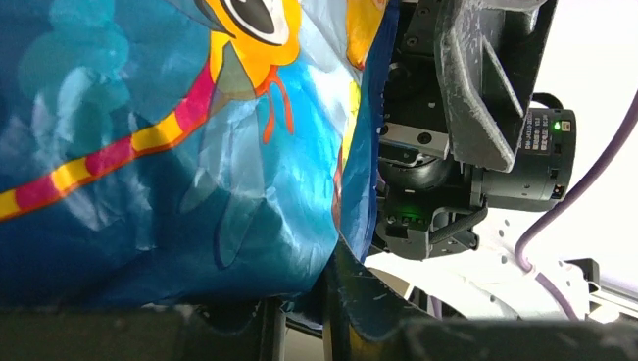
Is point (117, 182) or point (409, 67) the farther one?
point (409, 67)

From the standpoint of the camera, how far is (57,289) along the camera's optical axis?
6.5cm

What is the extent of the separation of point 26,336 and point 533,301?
439 mm

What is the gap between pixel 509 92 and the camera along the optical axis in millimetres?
169

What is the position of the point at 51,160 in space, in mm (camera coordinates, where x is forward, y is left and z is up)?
(60, 39, 3)

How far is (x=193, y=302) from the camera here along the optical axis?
3.18 inches

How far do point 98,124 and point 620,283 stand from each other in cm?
101.3

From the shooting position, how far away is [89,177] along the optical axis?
6.4 centimetres

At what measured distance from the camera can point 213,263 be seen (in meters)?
0.078

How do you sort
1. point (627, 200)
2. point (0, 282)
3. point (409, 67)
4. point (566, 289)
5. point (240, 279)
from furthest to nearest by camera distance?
point (627, 200) → point (566, 289) → point (409, 67) → point (240, 279) → point (0, 282)

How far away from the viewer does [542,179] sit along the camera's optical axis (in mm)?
244

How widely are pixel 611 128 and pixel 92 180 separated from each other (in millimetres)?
748

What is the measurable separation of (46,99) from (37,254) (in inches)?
0.90

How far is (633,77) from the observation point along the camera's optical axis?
590mm

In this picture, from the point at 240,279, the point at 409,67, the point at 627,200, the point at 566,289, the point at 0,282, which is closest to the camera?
the point at 0,282

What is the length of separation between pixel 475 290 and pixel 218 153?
40.2 centimetres

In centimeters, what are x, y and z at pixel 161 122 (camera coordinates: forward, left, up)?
(7.0, 2.7, 1.0)

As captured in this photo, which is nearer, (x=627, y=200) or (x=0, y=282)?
(x=0, y=282)

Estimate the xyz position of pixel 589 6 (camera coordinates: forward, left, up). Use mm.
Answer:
(543, -344, 222)

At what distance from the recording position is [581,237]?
786mm

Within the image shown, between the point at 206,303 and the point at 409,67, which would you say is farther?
the point at 409,67

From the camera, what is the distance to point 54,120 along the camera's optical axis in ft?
0.195

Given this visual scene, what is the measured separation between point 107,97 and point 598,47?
67.3 centimetres
